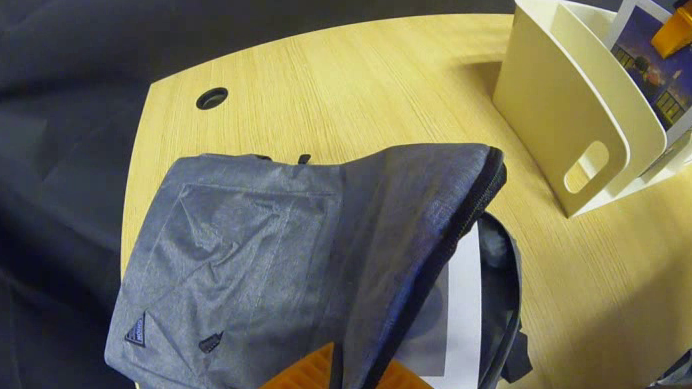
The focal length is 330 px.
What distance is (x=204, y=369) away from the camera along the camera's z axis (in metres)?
0.225

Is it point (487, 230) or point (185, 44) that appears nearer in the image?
point (487, 230)

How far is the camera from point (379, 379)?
0.100m

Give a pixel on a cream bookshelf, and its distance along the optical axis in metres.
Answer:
(566, 105), 0.271 metres

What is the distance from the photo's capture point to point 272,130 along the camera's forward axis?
407 mm

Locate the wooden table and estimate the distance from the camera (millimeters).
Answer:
(356, 75), 454 millimeters

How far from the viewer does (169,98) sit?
1.561 ft

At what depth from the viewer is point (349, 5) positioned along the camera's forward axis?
49.6 cm

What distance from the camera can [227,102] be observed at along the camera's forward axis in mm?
447

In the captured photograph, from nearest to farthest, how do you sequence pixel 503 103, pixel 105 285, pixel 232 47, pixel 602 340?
pixel 602 340, pixel 503 103, pixel 232 47, pixel 105 285

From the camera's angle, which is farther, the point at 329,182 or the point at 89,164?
the point at 89,164

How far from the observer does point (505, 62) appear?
14.05 inches

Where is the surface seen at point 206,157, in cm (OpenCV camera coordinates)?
(-16.5, -5.2, 35.4)

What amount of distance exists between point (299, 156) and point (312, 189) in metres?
0.078

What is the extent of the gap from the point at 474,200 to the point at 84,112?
704 millimetres

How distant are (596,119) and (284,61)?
18.09 inches

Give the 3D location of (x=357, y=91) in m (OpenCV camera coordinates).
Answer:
(0.016, -0.167, 0.434)

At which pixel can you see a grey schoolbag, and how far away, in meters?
(245, 255), 0.287 meters

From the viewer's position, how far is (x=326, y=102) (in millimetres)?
425

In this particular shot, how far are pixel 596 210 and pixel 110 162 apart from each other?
2.980 ft
